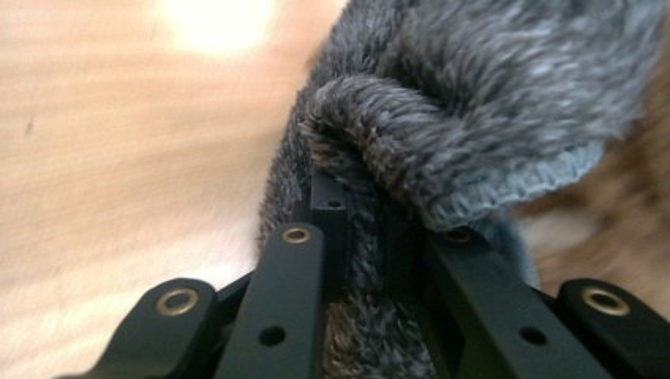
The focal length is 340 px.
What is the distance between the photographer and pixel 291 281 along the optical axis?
6.2cm

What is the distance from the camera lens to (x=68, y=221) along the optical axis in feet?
0.429

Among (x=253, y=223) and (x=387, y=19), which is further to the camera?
(x=253, y=223)

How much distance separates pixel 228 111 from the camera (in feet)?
0.570

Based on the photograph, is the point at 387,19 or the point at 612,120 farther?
the point at 387,19

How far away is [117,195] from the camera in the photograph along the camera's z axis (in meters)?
0.140

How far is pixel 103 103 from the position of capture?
0.521ft

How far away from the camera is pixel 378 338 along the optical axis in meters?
0.090

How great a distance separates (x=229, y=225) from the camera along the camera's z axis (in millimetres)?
146

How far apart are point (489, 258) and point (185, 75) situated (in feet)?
0.563

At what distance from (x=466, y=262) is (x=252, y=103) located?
145mm

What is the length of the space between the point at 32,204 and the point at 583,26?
0.181 m

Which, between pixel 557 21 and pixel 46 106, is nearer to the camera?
pixel 557 21

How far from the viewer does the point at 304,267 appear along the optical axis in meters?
0.066

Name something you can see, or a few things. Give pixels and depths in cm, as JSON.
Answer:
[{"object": "grey scarf", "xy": [476, 95], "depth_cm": 7.1}]

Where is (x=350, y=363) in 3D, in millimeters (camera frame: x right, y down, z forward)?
(4, 48, 93)

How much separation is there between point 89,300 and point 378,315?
0.103m

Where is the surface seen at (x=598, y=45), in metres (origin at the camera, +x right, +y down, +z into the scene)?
(0.051, -0.028, 0.066)
